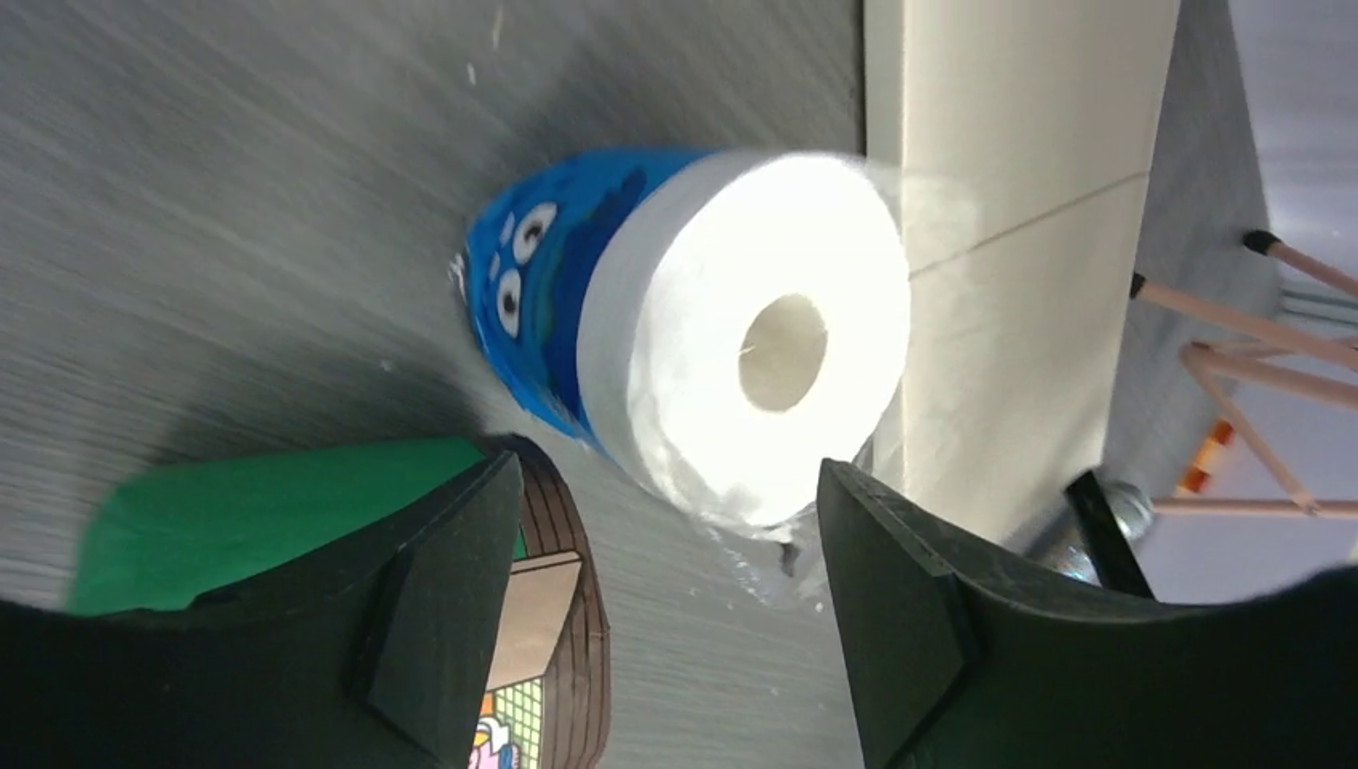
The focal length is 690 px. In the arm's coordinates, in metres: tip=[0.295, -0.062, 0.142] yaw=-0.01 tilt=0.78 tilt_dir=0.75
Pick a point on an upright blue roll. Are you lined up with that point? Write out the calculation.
Upright blue roll: at (639, 321)
Spot straight below the gripper: (451, 330)
Error right in the image ≈ 0.016 m
Error up in the image ≈ 0.024 m
Image right, in the arm's axes = (cos(yaw), sin(yaw)) = (cos(-0.01), sin(-0.01)) = (1.000, -0.010)
Image up, in the arm's axes = (-sin(yaw), cos(yaw)) = (0.010, 1.000)
Move = error right × image right + error up × image up = 0.016 × (1.000, -0.010) + 0.024 × (0.010, 1.000) = (0.016, 0.024) m
Goal = tip + move = (0.295, -0.062) + (0.016, 0.024) = (0.311, -0.038) m
Distance to move = √(0.016² + 0.024²) = 0.029 m
Lined up (within 0.02 m)? 0.029 ≥ 0.02, so no
